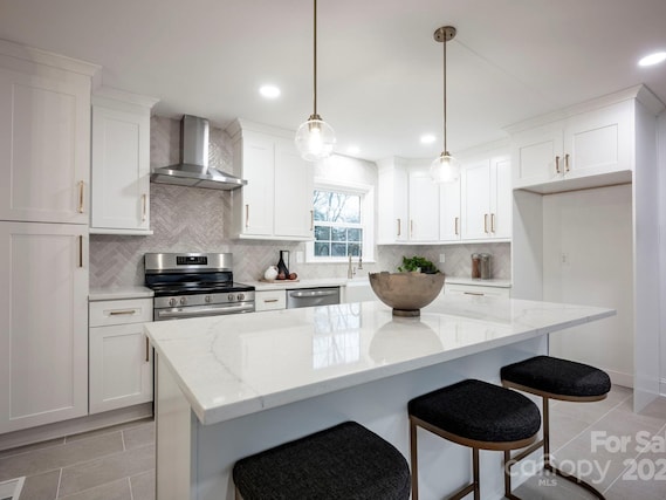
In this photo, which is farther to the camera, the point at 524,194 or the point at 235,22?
the point at 524,194

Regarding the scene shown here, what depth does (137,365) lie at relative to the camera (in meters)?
2.72

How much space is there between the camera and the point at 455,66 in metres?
2.47

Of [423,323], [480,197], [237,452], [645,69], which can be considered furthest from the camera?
[480,197]

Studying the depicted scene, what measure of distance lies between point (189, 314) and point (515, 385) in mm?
2323

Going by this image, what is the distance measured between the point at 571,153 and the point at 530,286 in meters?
1.36

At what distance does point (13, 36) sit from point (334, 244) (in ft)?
10.9

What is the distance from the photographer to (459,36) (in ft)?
7.06

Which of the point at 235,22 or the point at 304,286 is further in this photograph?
the point at 304,286

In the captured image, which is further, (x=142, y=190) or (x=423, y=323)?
(x=142, y=190)

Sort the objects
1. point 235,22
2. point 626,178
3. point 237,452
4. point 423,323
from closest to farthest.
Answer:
point 237,452 < point 423,323 < point 235,22 < point 626,178

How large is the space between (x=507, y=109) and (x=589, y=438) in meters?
2.64

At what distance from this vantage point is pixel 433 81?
2700mm

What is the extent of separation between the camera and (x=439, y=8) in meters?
1.92

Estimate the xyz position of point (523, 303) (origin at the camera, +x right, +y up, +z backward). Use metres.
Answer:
(1.08, -0.31, -2.04)

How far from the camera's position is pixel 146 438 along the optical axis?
2476 mm

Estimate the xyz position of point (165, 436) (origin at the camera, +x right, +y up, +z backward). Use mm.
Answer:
(-587, -653, -1274)

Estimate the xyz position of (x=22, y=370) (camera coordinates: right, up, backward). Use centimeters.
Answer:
(-195, -76, -230)

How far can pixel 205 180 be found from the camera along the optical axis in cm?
325

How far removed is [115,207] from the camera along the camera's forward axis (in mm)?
2893

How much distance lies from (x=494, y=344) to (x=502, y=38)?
1911 mm

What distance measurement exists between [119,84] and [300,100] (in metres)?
1.37

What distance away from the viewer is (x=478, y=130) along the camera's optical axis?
374 cm
